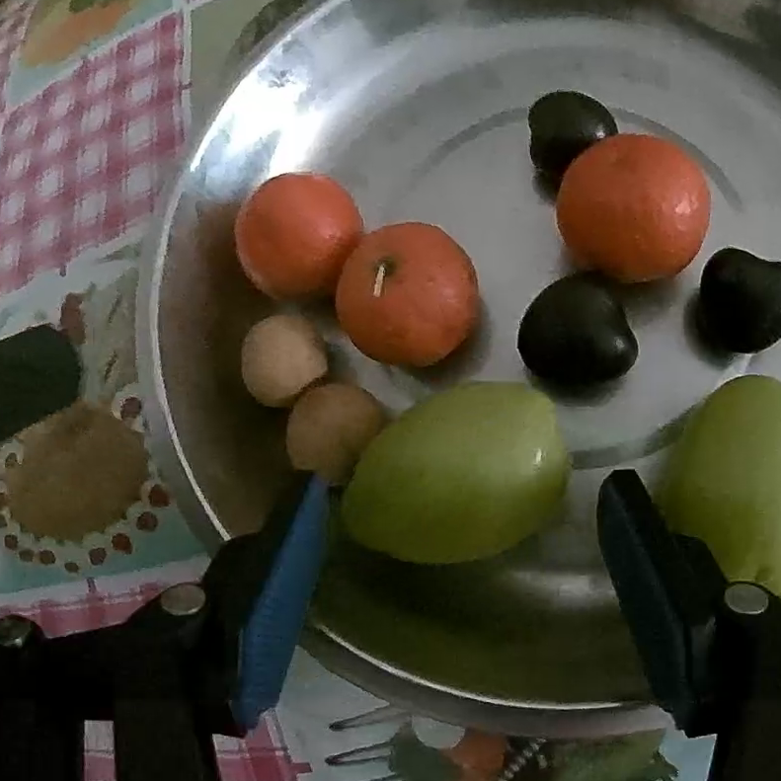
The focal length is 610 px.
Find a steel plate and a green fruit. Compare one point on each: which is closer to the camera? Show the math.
Steel plate: pixel (403, 88), depth ≈ 19.0 cm
Green fruit: pixel (469, 471), depth ≈ 11.8 cm
Comparison: 11.8 < 19.0
Closer to the camera: green fruit
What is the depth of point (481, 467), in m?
0.118
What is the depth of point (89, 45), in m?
0.243
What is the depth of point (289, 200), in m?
0.150
